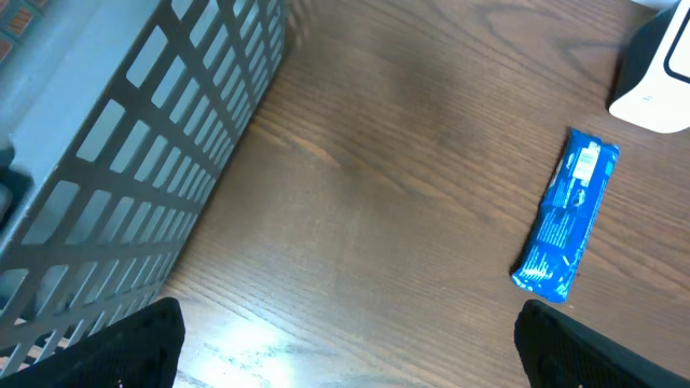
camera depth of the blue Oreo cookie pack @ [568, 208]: 15 inches
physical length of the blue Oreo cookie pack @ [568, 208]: 7 inches
